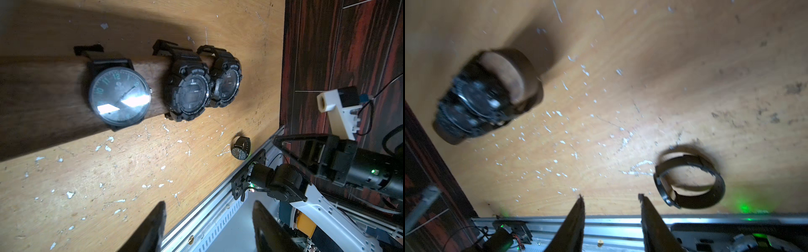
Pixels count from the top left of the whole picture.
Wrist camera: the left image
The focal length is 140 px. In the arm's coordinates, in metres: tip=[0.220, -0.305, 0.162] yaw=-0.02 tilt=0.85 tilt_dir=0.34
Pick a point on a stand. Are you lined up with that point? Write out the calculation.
Stand: pixel (43, 91)
Going straight down, the gripper lands at: (127, 151)
Gap right in the picture ≈ -0.063 m
Gap up in the picture ≈ 0.072 m
Picture right, in the arm's axes = (cos(yaw), sin(yaw)) = (cos(-0.02), sin(-0.02)) = (1.000, -0.020)
Picture up, in the arm's axes = (-sin(yaw), cos(yaw)) = (0.020, 1.000)
Move = gap right × picture right + gap up × picture up = -0.063 × (1.000, -0.020) + 0.072 × (0.020, 1.000) = (-0.062, 0.073) m
Target = tip + move = (0.220, -0.305) + (-0.062, 0.073) = (0.158, -0.232) m
Length of the move = √((-0.062)² + 0.073²) = 0.096 m
Lined up (within 0.02 m)? 0.096 ≥ 0.02, so no
